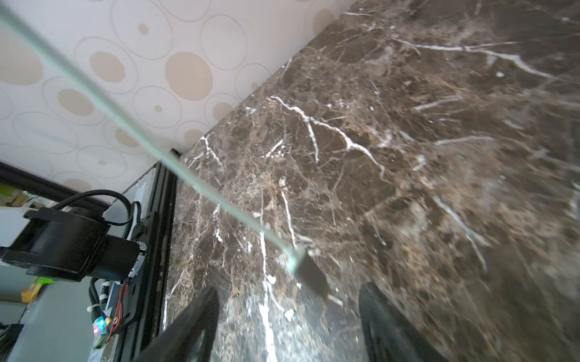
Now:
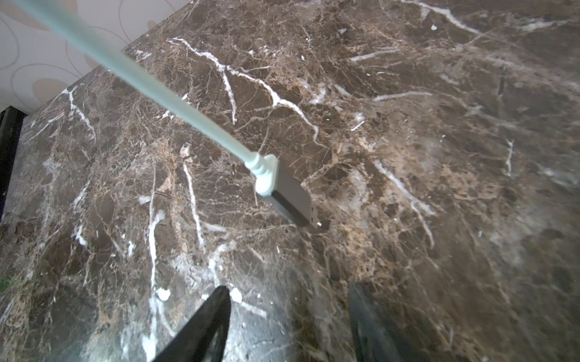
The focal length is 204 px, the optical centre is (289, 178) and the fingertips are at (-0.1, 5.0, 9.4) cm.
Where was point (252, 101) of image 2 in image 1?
[331, 145]
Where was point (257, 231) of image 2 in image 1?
[335, 244]
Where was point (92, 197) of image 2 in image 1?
[224, 211]
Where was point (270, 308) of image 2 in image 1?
[345, 299]
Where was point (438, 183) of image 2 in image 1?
[494, 219]
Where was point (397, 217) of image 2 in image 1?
[452, 244]
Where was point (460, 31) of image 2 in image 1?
[529, 76]
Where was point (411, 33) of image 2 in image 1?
[475, 81]
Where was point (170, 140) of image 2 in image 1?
[272, 173]
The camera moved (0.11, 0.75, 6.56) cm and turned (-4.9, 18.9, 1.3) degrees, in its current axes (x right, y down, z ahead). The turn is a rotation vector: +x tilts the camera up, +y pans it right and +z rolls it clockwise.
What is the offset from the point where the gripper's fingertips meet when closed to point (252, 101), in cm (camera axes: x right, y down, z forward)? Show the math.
In image 1: (331, 145)
Lens distortion: small, but non-square pixels can throw off triangulation
Estimated depth ≈ 20.7 cm
Right of the camera ≈ -3.7 cm
Down from the camera ≈ -7.4 cm
Offset = (right, down, depth) − fingertips = (-3.7, -7.4, 20.7) − (-0.1, 5.0, 9.4) = (-3.6, -12.4, 11.3) cm
Between the fingers? no
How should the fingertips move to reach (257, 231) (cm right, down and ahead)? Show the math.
In image 1: (335, 244)
Lens distortion: small
Without the rotation = (335, 244) rotated by (4.9, -18.9, -1.3) degrees = (268, 224)
Parallax in x = 268 − 257 = 11 px
Pixels from centre = 268 − 289 = -21 px
Depth = (focal length × move right − pixels from centre × move ahead) / parallax = (204 × 0.11 − (-21) × 6.56) / 11 = (22.44 − (-137.76)) / 11 = 160.2 / 11 = 14.6 cm
Right of the camera ≈ -2.3 cm
Down from the camera ≈ 3.5 cm
Offset = (right, down, depth) − fingertips = (-2.3, 3.5, 14.6) − (-0.1, 5.0, 9.4) = (-2.2, -1.5, 5.2) cm
Between the fingers? no
